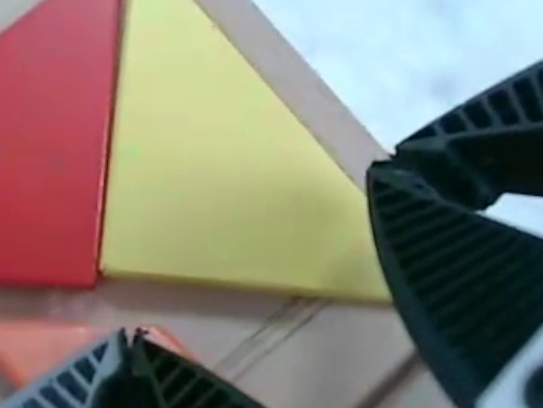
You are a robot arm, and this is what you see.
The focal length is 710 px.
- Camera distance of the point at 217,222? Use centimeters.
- 14.0 centimeters
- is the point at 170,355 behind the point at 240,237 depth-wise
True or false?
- False
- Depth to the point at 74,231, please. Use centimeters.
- 13.2 centimeters
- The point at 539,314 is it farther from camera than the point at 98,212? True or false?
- False
